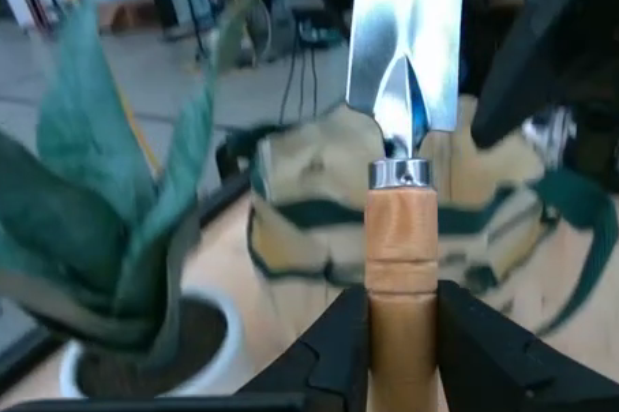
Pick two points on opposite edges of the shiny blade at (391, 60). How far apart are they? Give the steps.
True size ≈ 2.4 cm
Edge pixels: (350, 59), (459, 64)
Size in pixels = √((459 - 350)² + (64 - 59)²) = 109 px
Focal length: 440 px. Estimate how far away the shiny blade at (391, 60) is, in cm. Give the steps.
Distance from the camera = focal length · true size / size in pixels = 440 · 2.4 / 109 = 9.7 cm
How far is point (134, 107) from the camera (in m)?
3.52
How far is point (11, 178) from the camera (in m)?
0.15
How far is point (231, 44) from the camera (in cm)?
16.4
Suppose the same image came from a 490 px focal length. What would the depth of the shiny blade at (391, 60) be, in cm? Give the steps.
Distance from the camera = focal length · true size / size in pixels = 490 · 2.4 / 109 = 10.8 cm
